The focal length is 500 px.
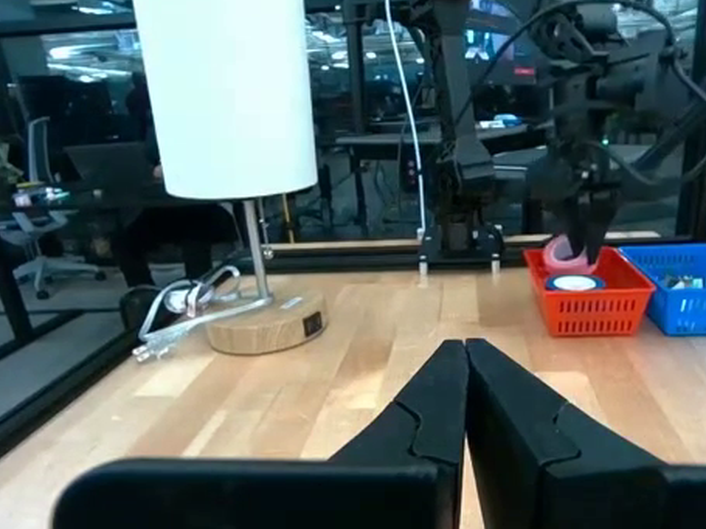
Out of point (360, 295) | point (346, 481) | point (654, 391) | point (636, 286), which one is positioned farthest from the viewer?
point (360, 295)

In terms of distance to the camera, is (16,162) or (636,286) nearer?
(636,286)

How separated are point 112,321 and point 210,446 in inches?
118.05

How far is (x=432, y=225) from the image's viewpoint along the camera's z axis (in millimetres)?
774

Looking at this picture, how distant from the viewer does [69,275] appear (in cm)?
384.4

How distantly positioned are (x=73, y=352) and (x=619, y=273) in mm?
2813

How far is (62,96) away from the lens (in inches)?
140.52

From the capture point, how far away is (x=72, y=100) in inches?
141.06

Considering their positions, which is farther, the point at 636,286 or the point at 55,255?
the point at 55,255

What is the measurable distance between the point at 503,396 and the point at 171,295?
2.050 ft

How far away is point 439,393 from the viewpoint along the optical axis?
0.07 metres

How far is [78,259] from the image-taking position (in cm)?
385.5

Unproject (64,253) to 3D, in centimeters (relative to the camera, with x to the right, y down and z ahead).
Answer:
(-206.8, -7.6, 389.5)

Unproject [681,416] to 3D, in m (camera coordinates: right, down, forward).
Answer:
(0.258, 0.119, 0.361)

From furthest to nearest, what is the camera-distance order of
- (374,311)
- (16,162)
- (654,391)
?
1. (16,162)
2. (374,311)
3. (654,391)

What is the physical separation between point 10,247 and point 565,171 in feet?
13.84

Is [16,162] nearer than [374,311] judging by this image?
No

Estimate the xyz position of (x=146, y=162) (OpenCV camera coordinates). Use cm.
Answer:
(-82.1, -41.2, 214.0)

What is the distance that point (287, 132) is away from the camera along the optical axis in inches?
19.55

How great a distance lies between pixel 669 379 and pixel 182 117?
49.9 cm

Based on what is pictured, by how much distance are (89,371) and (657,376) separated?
0.55 m

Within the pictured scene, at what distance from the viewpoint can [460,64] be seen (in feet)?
2.24

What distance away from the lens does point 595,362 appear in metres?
0.45
